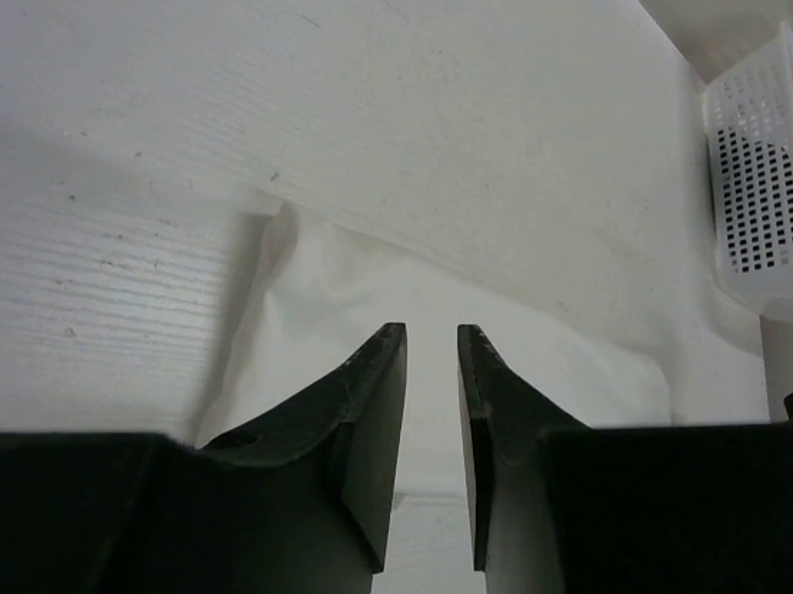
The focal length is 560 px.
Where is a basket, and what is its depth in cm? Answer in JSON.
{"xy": [782, 246], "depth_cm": 57.8}
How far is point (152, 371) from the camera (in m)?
0.197
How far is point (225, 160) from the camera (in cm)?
23.0
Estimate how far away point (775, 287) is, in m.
0.586
